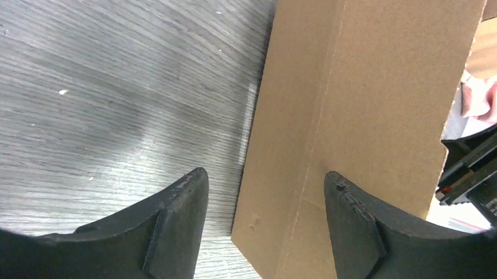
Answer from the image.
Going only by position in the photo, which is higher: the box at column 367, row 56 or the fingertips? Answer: the box at column 367, row 56
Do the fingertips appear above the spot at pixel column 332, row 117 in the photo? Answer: no
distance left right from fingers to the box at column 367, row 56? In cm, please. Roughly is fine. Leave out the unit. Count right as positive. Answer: +5
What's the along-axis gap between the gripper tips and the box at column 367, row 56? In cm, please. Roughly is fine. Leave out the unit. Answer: 4
